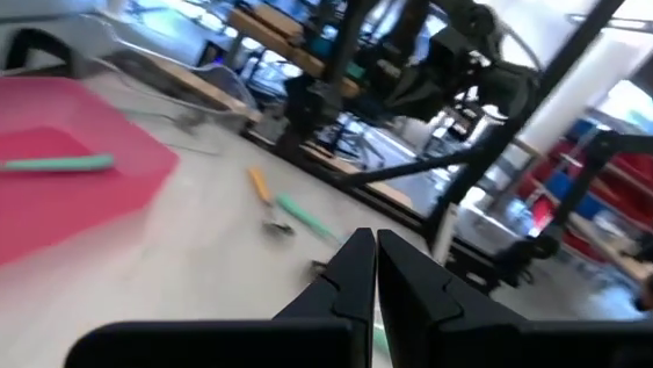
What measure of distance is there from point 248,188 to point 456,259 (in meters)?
0.527

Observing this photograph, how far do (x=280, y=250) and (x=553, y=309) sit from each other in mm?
3624

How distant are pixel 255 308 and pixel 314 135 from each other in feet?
1.401

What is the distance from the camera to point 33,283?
319 millimetres

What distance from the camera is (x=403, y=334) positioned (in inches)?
3.04

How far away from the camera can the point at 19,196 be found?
374 mm

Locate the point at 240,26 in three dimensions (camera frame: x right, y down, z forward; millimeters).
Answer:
(-426, -784, 1869)

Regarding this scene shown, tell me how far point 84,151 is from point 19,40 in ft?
0.873

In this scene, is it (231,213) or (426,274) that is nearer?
(426,274)

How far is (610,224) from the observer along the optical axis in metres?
3.027

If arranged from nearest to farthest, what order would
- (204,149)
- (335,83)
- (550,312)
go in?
(204,149) → (335,83) → (550,312)

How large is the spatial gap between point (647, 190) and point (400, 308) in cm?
469.6

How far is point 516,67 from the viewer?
531 millimetres

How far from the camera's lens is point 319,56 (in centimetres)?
193.3

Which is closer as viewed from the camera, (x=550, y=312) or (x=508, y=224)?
(x=550, y=312)

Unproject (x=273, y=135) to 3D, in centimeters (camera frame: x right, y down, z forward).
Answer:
(-11.1, -10.2, 79.3)

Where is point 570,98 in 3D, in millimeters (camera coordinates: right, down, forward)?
(2593, -913, 3865)

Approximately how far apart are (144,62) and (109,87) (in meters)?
0.132

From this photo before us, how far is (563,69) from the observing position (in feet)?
2.223

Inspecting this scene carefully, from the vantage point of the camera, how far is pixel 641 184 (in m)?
3.571

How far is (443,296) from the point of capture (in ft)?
0.215

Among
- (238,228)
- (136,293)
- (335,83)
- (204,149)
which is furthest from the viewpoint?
(335,83)

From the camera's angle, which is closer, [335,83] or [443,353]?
[443,353]
